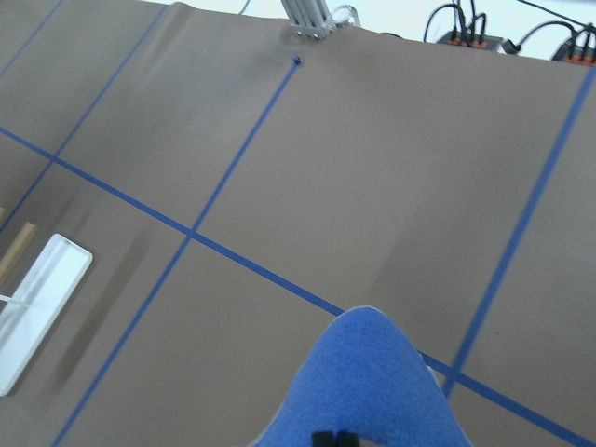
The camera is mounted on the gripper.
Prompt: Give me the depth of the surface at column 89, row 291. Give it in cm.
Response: The surface at column 89, row 291 sits about 68.9 centimetres away.

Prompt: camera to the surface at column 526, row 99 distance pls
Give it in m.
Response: The depth is 0.552 metres.

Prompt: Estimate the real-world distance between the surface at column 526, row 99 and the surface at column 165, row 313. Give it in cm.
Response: 56.7 centimetres or so.

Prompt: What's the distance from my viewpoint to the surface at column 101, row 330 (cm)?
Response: Estimated at 64.9 centimetres.

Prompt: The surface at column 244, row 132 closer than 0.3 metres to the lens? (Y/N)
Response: N.

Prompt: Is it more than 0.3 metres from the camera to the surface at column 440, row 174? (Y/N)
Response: Y.

